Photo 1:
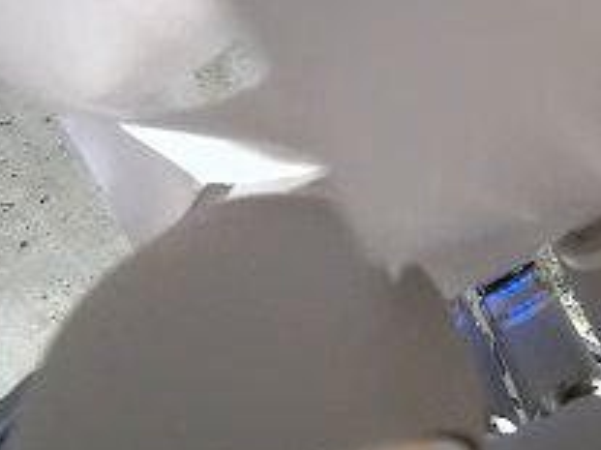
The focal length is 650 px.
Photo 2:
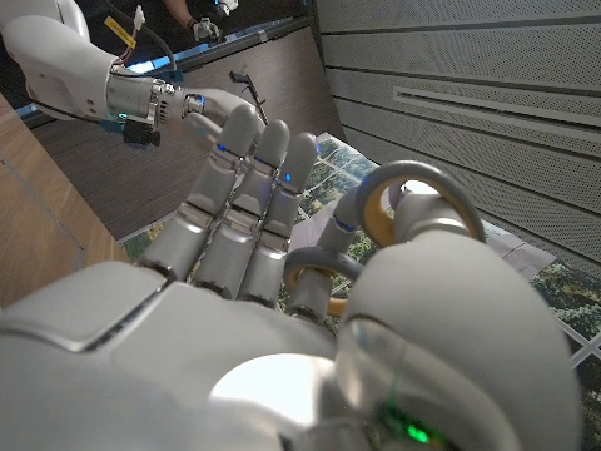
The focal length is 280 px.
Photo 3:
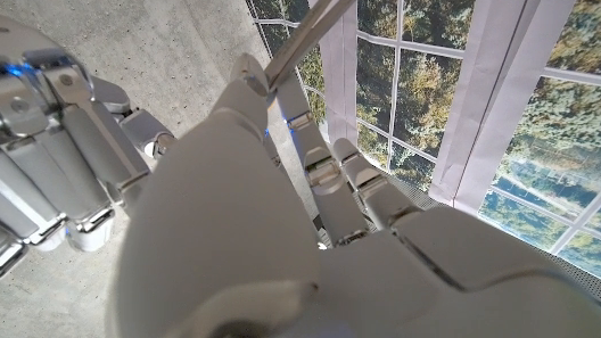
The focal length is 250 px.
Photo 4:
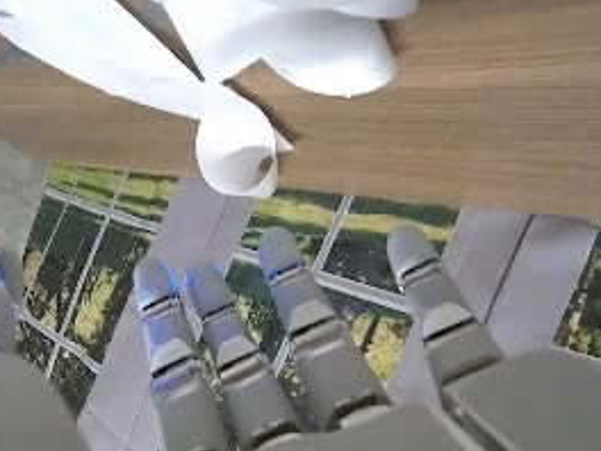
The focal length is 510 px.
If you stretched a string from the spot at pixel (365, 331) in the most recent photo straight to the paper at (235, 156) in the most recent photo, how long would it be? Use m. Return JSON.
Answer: {"value_m": 0.193}
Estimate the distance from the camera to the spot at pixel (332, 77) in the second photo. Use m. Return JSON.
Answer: {"value_m": 2.159}
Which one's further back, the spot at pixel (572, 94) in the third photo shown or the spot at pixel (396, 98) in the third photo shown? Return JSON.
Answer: {"value": "spot at pixel (396, 98) in the third photo shown"}
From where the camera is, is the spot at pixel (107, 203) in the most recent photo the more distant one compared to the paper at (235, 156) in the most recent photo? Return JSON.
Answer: {"value": true}
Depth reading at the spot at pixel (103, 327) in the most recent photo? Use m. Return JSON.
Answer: {"value_m": 0.679}
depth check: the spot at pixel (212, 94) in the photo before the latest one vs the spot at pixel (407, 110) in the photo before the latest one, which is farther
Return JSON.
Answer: {"value": "spot at pixel (212, 94) in the photo before the latest one"}
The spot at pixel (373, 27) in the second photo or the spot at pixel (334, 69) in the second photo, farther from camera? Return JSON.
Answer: {"value": "spot at pixel (334, 69) in the second photo"}
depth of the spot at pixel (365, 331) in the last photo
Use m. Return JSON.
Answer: {"value_m": 0.483}
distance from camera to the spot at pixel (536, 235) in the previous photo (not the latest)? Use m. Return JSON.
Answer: {"value_m": 0.472}
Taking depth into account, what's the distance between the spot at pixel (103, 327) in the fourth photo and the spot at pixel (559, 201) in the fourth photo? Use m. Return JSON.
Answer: {"value_m": 0.552}
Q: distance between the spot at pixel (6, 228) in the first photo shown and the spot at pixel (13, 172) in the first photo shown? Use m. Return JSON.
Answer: {"value_m": 0.062}
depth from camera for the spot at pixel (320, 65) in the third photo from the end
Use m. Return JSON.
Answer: {"value_m": 2.117}
